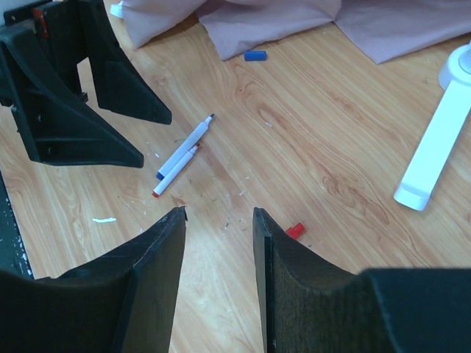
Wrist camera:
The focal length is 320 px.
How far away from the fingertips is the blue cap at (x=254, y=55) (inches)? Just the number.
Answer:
13.8
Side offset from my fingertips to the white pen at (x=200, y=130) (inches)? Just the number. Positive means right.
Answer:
-1.4
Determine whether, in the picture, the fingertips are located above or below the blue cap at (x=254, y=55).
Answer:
below
